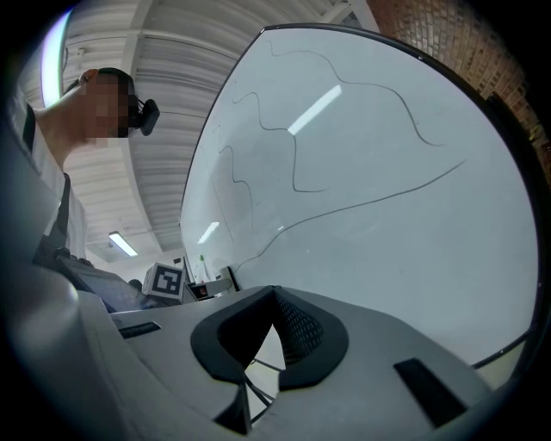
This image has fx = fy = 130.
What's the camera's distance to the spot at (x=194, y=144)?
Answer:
149.6 cm
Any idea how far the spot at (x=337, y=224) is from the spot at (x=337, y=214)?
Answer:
1.2 cm
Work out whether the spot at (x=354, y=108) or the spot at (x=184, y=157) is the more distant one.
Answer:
The spot at (x=184, y=157)
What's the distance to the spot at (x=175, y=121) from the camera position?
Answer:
108.6 cm
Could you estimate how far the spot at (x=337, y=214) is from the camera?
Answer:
14.7 cm
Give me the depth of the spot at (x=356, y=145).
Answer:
12.2 cm
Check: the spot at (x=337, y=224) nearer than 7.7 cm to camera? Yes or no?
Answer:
No
